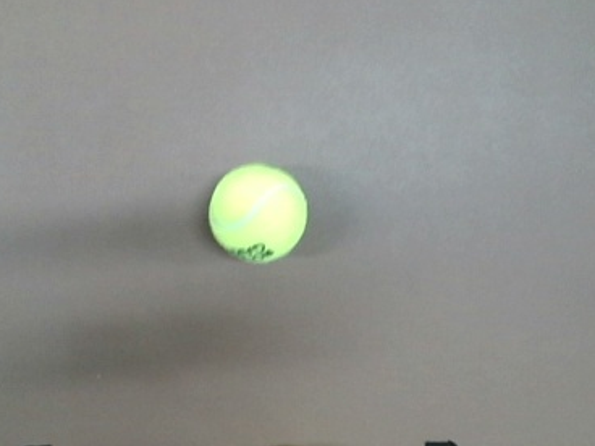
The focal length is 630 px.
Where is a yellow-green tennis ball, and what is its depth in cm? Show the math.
Location: (257, 202)
Edge pixels: (257, 164), (257, 262)
Size in the image = 262 - 164 = 98 px
True size ≈ 6.7 cm
Distance = focal length * true size / size in the image = 630 * 6.7 / 98 = 43.1 cm
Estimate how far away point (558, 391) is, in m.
0.49
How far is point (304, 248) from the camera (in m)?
0.48
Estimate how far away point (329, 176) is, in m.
0.47
